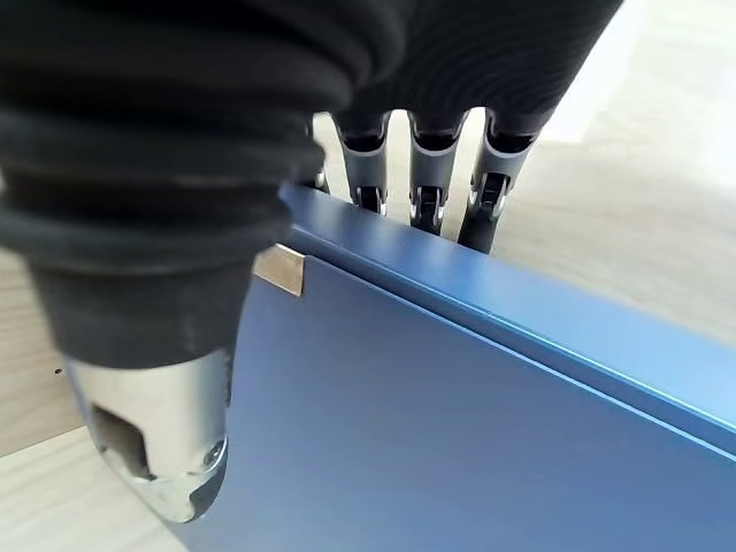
Is point (137, 332) more in the foreground than point (519, 136)?
yes
the depth at point (604, 53)?
Estimated at 5.8 inches.
At what distance from the camera does point (377, 385) appear?
Looks like 4.4 inches.
Please compute the straight-line distance between point (572, 377) and point (604, 53).
That's roughly 5.7 inches.
Depth to point (288, 499), please.
Somewhere near 6.6 inches.
how far away is point (377, 385) from point (137, 332)
About 2.7 inches apart.
Checking: how far is point (595, 29) from my camera right now?
Around 2.6 inches.
